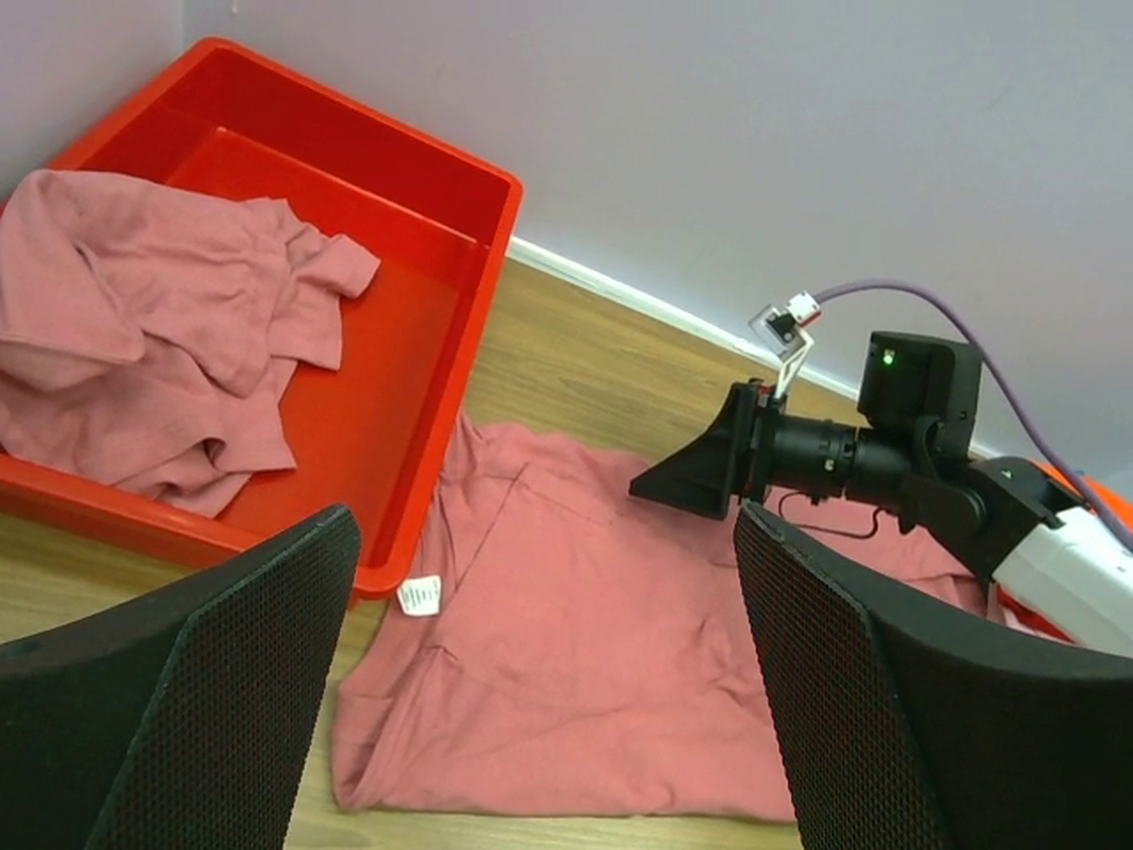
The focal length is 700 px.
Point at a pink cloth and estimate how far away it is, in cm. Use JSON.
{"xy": [579, 680], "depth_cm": 46.9}
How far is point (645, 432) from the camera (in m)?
0.641
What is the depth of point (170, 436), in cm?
39.7
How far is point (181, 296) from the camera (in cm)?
43.9
